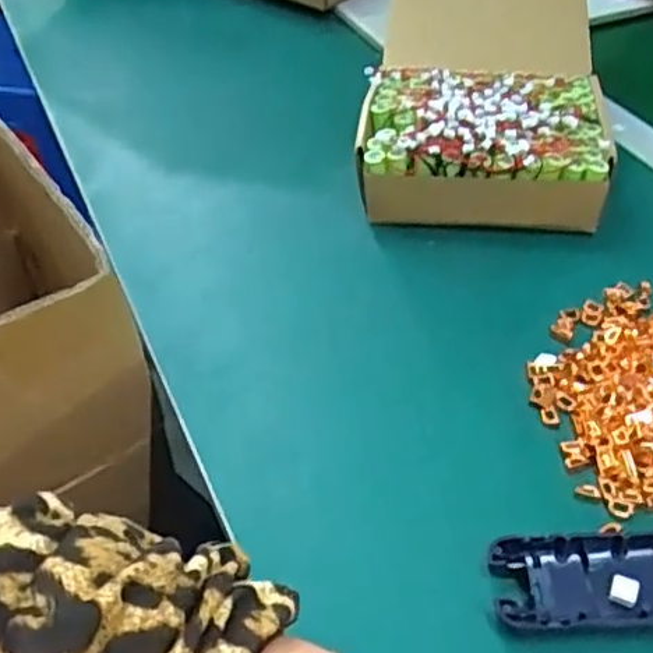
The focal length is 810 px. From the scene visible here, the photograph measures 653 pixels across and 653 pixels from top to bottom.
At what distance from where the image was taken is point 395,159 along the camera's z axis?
0.530 m

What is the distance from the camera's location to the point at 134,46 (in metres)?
0.840

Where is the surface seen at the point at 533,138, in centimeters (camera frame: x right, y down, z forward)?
(13.8, -12.5, 52.8)

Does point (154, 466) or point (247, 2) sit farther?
point (247, 2)

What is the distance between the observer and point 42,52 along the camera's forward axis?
918 mm

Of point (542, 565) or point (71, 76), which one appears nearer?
point (542, 565)

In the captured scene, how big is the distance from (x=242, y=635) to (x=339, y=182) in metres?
0.406

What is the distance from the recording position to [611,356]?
447 mm

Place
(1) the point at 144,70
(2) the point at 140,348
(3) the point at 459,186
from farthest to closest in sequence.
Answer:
(1) the point at 144,70, (3) the point at 459,186, (2) the point at 140,348

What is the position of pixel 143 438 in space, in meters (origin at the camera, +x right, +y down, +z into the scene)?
(-0.116, 0.071, 0.520)

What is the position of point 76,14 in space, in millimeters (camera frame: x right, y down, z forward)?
(-274, -343, 901)

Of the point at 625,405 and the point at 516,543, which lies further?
the point at 625,405

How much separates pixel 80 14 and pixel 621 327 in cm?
70.4

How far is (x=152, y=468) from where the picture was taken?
537mm

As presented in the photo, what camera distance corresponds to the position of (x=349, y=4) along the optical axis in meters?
0.835

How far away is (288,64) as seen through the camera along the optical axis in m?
0.829

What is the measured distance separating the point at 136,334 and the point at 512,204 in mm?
256

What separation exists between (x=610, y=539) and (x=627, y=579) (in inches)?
0.80

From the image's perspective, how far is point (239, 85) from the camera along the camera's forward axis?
0.842m

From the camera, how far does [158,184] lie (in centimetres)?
63.0

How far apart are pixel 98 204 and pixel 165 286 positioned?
0.352 ft

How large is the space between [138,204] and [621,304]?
1.154 ft

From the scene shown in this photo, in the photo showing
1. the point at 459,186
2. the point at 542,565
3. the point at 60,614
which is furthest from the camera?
the point at 459,186
